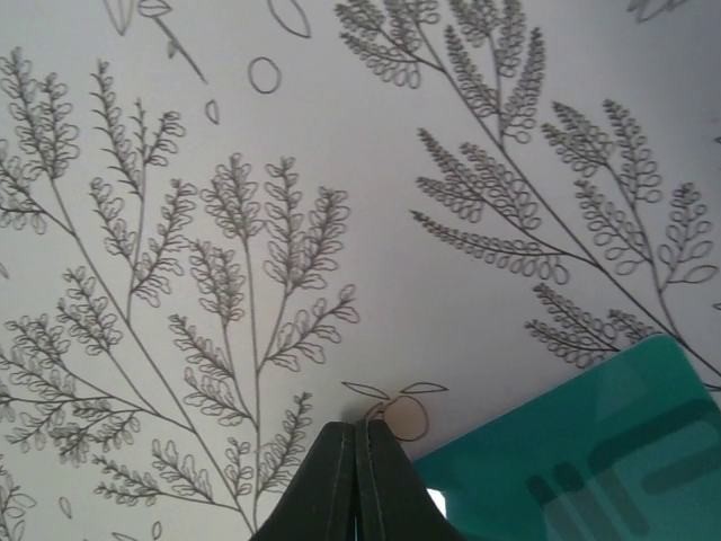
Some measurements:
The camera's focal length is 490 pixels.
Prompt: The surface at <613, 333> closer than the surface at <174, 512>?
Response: Yes

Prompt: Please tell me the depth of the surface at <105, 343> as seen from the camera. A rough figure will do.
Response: Approximately 10 centimetres

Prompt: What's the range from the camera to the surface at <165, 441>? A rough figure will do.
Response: Approximately 10 centimetres

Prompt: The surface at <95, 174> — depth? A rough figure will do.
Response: Approximately 10 centimetres

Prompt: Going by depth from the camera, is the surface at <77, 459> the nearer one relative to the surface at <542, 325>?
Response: No

